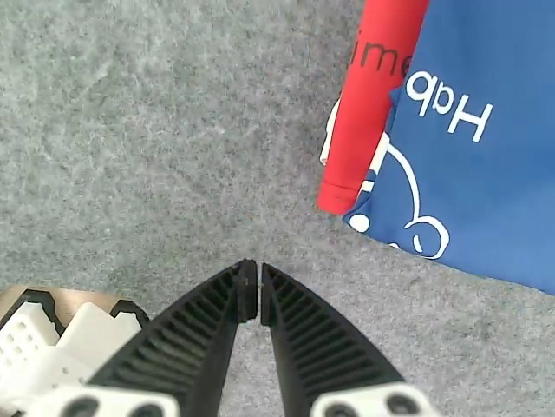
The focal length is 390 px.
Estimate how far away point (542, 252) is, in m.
0.22
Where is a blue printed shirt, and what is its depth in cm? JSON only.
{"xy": [486, 156], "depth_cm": 20.0}
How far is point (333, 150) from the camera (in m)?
0.21
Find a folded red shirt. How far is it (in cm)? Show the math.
Location: (368, 105)
Endpoints: (341, 94), (388, 109)
Size in pixels = sqrt((388 - 341)^2 + (109 - 94)^2) = 49 px
Physical size: about 2.6 cm
Depth = focal length * physical size / size in pixels = 390 * 2.6 / 49 = 20.7 cm
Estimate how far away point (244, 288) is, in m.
0.12
